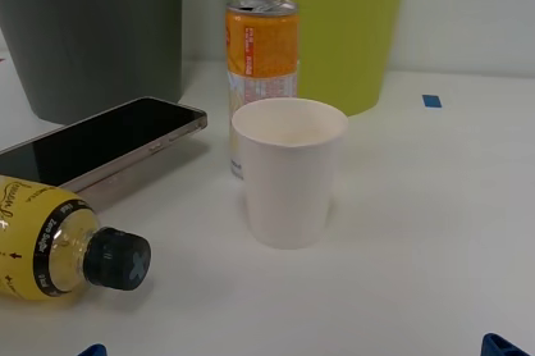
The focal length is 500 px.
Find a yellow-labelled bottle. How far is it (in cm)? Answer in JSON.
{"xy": [40, 251], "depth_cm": 24.6}
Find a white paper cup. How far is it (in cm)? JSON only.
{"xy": [287, 168], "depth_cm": 29.4}
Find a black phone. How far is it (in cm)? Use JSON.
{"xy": [100, 142], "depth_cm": 36.3}
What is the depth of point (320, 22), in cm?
46.0
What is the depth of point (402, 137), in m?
0.489
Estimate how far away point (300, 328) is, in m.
0.279
